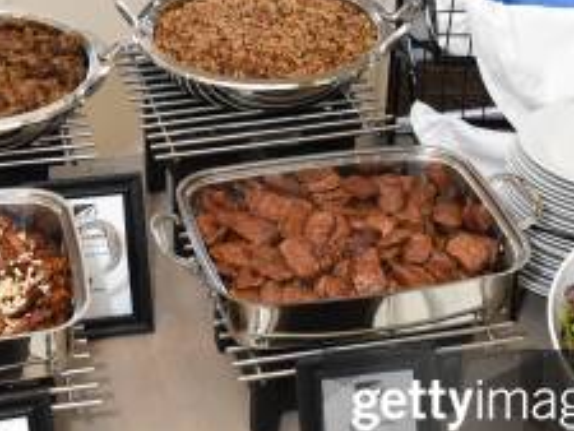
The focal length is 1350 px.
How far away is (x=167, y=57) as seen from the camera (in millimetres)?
1443

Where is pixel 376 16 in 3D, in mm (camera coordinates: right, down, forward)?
(101, -226, 1557)

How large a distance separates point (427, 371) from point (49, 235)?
1.24 ft

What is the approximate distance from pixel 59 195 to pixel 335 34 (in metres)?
0.39

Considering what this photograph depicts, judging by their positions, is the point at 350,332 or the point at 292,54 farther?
the point at 292,54

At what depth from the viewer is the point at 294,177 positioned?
1337 millimetres

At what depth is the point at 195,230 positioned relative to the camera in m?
1.24

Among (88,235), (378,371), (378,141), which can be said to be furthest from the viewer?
(378,141)

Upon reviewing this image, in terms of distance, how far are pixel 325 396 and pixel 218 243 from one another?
0.66 ft

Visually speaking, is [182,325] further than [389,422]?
Yes

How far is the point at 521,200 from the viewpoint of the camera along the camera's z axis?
1449mm

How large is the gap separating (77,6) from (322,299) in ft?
4.75

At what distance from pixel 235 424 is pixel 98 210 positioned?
25cm

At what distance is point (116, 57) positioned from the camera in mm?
1471

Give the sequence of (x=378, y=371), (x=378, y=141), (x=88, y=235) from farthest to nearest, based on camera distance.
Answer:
(x=378, y=141), (x=88, y=235), (x=378, y=371)

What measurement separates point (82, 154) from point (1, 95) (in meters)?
0.10

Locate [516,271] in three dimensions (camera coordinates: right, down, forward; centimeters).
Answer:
(20, 5, 120)

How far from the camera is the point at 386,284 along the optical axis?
3.94 feet

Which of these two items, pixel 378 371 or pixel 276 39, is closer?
pixel 378 371

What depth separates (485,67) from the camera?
1.56 metres

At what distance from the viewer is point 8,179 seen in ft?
4.66

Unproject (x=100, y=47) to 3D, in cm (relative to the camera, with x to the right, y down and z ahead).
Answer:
(-20, -18, 148)

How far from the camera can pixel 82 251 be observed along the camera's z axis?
1318mm
